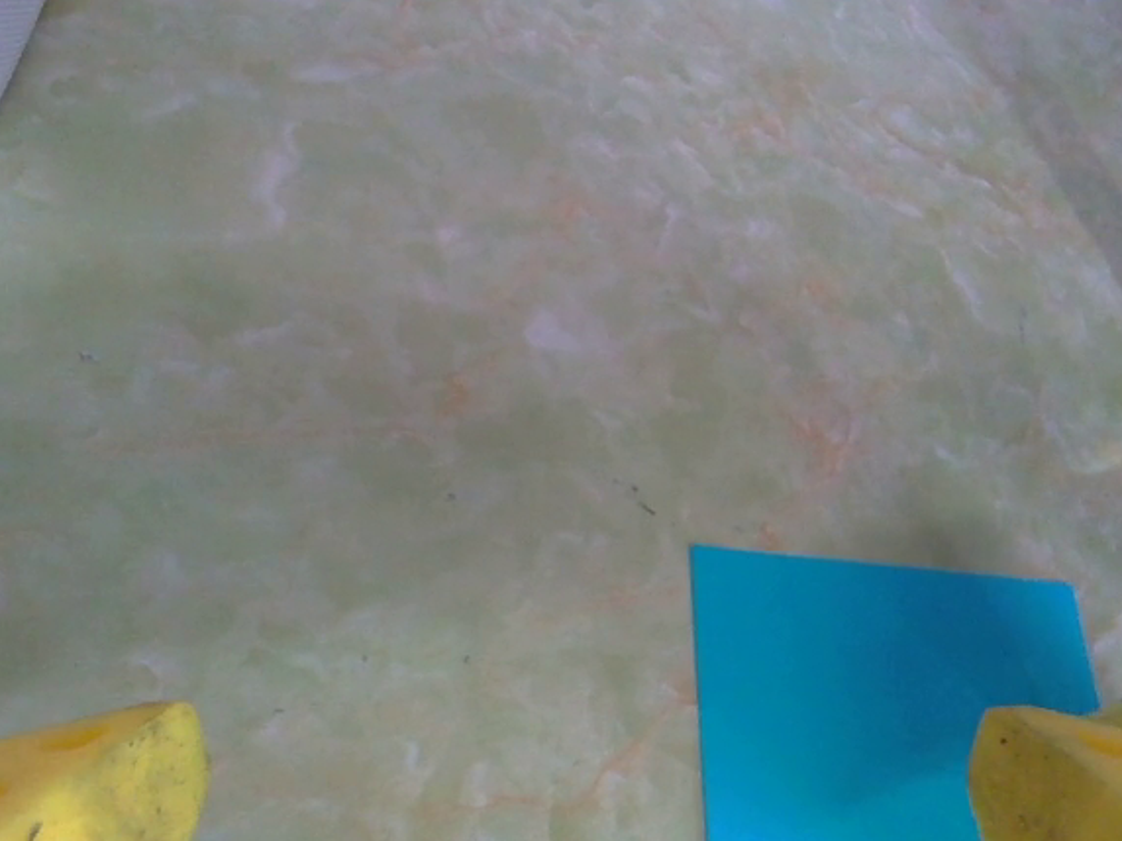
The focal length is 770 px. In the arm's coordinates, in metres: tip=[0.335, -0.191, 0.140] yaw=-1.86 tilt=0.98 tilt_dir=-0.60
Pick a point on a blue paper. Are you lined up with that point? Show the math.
Blue paper: pixel (848, 673)
Spot straight below the gripper: (383, 737)
Offset right in the image ≈ 0.160 m
Offset up in the image ≈ 0.027 m
Image right, in the arm's axes = (cos(yaw), sin(yaw)) = (cos(-1.86), sin(-1.86)) = (-0.285, -0.958)
Image up, in the arm's axes = (-sin(yaw), cos(yaw)) = (0.958, -0.285)
Move = offset right * image right + offset up * image up = 0.160 * (-0.285, -0.958) + 0.027 * (0.958, -0.285) = (-0.020, -0.161) m
New position = tip + move = (0.335, -0.191) + (-0.020, -0.161) = (0.315, -0.352) m
Distance to move = sqrt((-0.020)^2 + (-0.161)^2) = 0.162 m
Lined up (within 0.02 m)? 0.162 >= 0.02, so no
